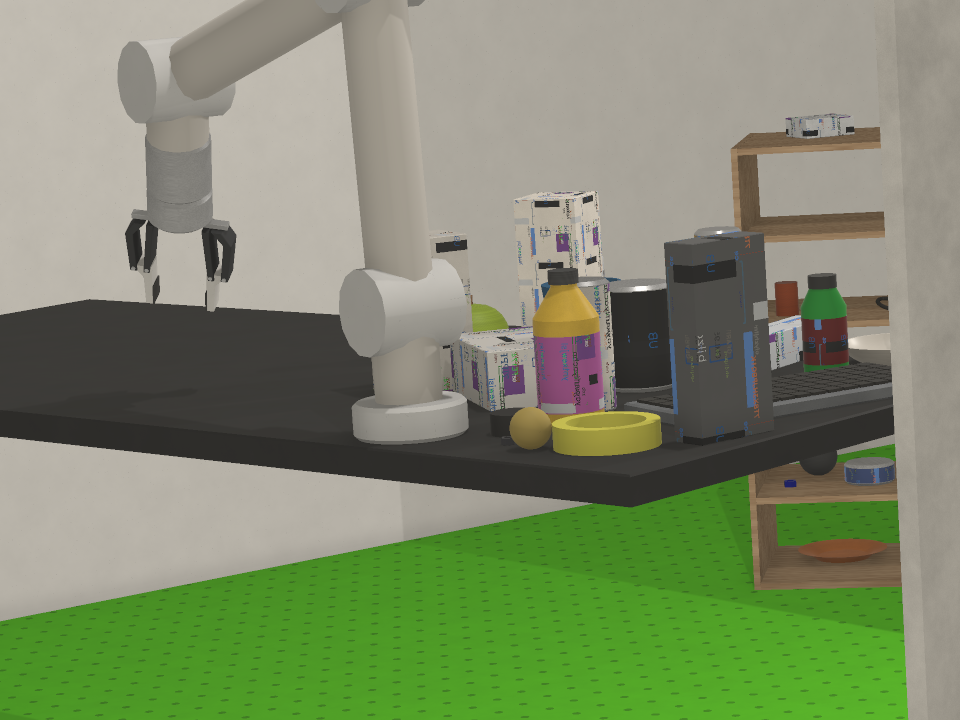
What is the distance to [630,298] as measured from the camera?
10.790 feet

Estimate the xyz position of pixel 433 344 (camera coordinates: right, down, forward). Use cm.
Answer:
(-4.5, -1.5, 311.1)

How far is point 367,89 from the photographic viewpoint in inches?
120.89

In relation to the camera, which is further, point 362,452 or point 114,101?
point 114,101

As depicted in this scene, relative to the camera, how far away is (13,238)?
5.480 m

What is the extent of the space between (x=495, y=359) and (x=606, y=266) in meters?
2.969

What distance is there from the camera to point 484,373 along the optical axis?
3.254 metres

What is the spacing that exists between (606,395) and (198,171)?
1.702 feet

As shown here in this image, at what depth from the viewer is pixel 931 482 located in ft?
8.645

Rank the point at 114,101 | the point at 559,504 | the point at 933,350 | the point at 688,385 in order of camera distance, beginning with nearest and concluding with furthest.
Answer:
1. the point at 933,350
2. the point at 688,385
3. the point at 114,101
4. the point at 559,504

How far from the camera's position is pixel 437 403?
310.0 cm

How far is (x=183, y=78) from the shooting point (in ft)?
10.758

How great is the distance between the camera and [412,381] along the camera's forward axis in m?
3.101

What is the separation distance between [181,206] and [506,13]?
2.692m

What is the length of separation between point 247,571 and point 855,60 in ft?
5.562

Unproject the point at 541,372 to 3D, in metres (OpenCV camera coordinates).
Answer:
(0.060, 0.012, 3.116)

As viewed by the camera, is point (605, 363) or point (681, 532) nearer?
point (605, 363)
